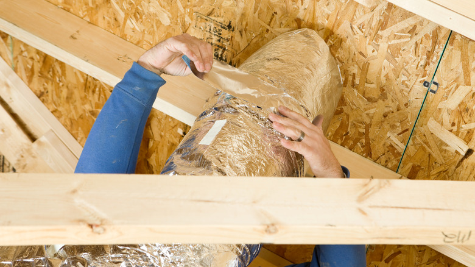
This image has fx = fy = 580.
- Compute the depth of the silver foil duct wrap at (x=300, y=71) in camera coordinates. I need it in m.
- about 1.61 meters
